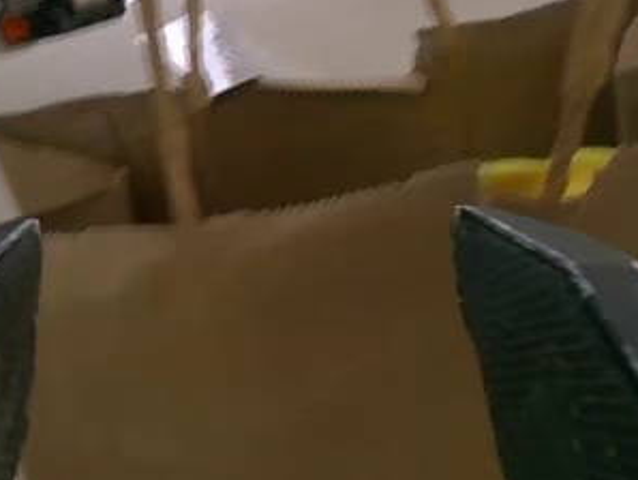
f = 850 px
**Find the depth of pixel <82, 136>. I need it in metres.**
0.227 m

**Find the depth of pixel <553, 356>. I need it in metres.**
0.082 m

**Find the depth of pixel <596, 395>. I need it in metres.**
0.076 m

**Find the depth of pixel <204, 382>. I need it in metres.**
0.192 m

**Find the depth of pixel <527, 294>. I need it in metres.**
0.087 m

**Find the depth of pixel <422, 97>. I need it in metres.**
0.258 m

